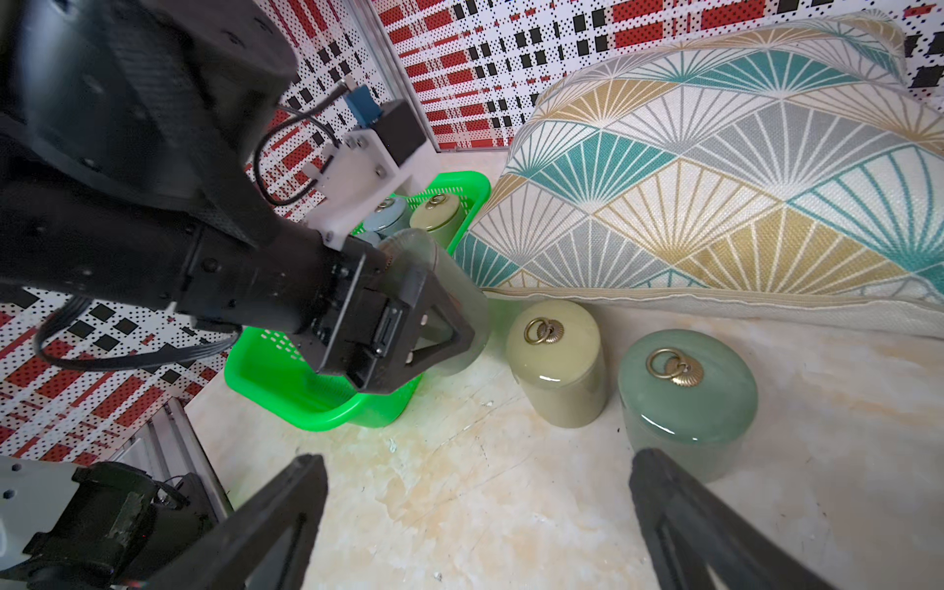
The along-axis distance from the fingertips to the pale green tea canister @ 686,379 works out to 106 mm.
With respect to the fingers, the pale green tea canister @ 686,379 is located on the right.
